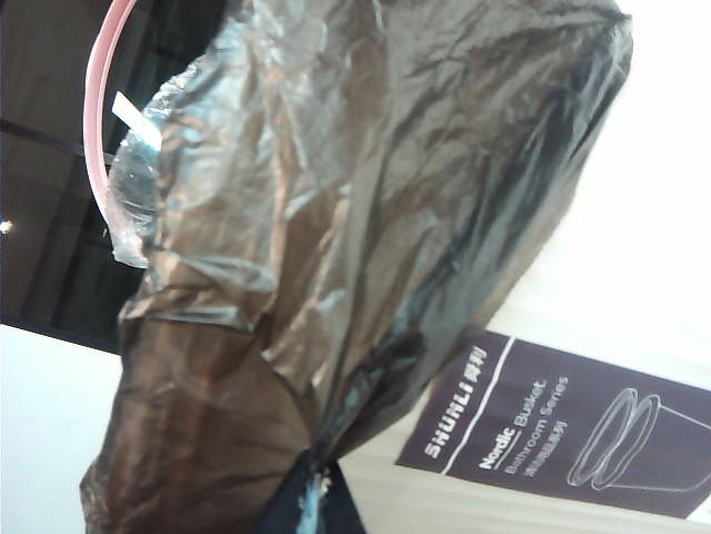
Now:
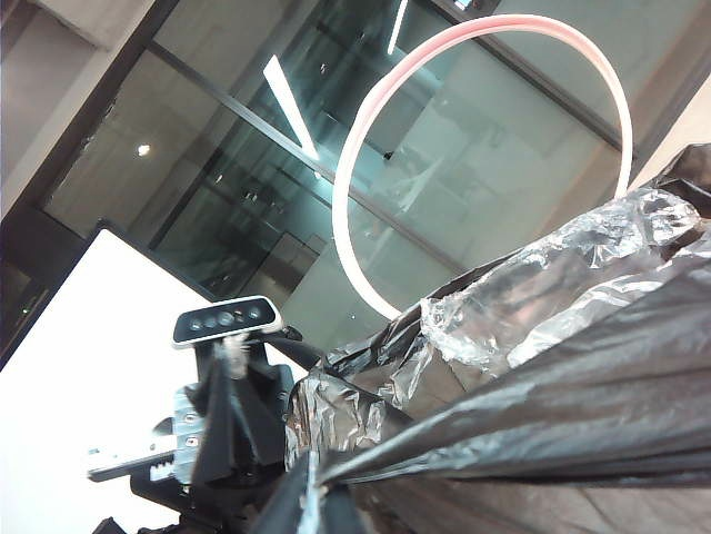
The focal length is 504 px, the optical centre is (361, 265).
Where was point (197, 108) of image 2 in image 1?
[52, 168]
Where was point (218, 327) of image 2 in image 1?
out of view
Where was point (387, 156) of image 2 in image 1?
hidden
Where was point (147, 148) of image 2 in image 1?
[9, 224]
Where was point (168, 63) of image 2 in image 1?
[3, 132]
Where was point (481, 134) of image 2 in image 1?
hidden
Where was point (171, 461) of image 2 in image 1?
out of view
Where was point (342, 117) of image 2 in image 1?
hidden
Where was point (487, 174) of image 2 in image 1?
hidden
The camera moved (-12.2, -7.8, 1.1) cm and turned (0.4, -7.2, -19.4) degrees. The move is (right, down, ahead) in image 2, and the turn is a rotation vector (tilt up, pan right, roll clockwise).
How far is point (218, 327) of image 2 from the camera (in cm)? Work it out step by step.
Match in image 1: out of view, so can't triangulate
Depth ≈ 34.7 cm
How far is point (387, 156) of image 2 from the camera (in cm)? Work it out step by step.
Match in image 1: hidden, so can't triangulate
Depth ≈ 293.4 cm
